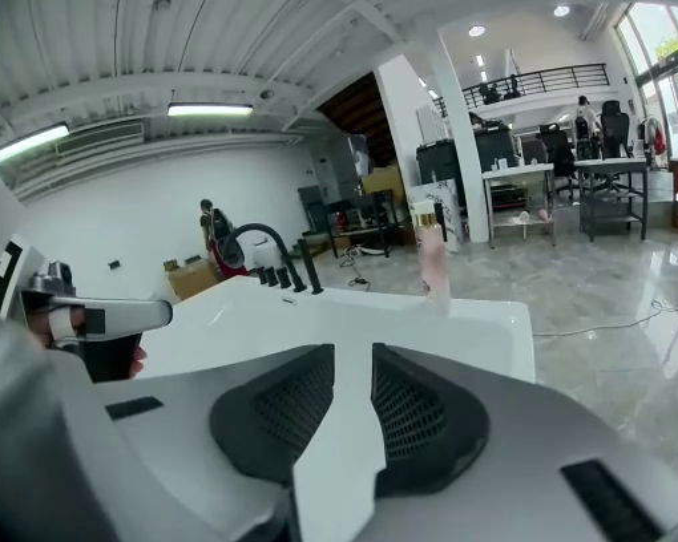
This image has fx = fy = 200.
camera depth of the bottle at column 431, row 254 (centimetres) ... 35
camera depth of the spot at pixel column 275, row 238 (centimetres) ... 68
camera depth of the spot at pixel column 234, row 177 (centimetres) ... 340
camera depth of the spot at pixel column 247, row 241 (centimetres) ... 372
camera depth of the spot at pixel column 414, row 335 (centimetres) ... 42
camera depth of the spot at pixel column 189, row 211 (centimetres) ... 293
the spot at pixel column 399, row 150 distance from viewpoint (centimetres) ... 243
